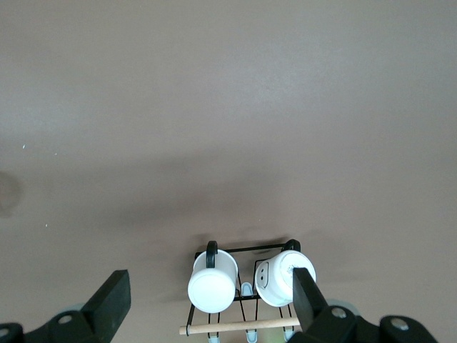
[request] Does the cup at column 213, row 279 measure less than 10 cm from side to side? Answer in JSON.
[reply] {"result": true}
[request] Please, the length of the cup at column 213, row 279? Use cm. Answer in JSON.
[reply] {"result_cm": 11.5}
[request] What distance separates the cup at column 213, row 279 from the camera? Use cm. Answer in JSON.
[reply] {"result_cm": 48.4}
